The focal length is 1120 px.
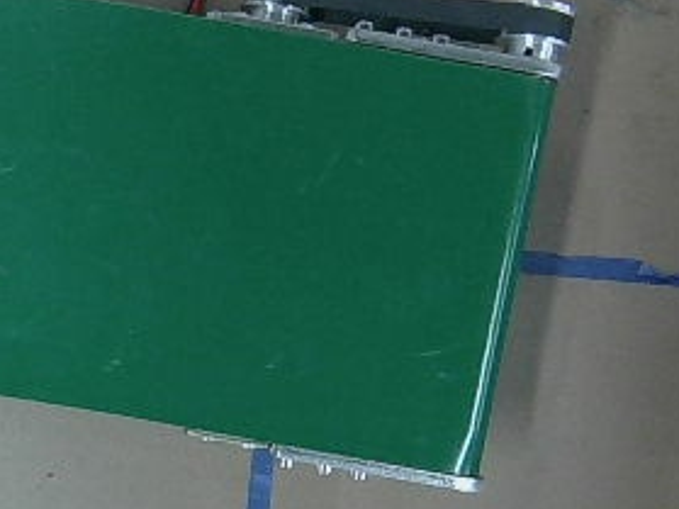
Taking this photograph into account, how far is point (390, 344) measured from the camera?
424 millimetres

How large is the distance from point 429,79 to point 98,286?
0.143m

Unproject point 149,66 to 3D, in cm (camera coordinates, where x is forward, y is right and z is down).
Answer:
(41.4, -7.0, -6.9)

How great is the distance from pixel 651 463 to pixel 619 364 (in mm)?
47

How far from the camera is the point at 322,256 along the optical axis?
16.59 inches

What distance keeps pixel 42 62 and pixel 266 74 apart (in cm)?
8.2

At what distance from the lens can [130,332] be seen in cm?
41.3

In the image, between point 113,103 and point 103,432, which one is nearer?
point 113,103

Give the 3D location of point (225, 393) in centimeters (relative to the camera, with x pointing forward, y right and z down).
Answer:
(41.7, -4.3, 5.2)

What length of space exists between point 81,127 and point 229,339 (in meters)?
0.096

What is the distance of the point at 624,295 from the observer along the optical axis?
51.0 cm

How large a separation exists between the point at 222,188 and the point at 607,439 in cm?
21.4

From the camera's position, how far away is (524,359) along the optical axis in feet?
1.656

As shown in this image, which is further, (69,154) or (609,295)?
(609,295)

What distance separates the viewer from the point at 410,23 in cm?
43.4

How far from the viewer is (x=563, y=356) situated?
1.663 feet

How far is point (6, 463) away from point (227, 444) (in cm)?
9.8

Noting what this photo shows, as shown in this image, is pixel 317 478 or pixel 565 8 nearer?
pixel 565 8

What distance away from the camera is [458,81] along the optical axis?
425mm

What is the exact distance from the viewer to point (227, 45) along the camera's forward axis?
1.367ft

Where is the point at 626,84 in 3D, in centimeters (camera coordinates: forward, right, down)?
(50.9, 12.1, -7.2)
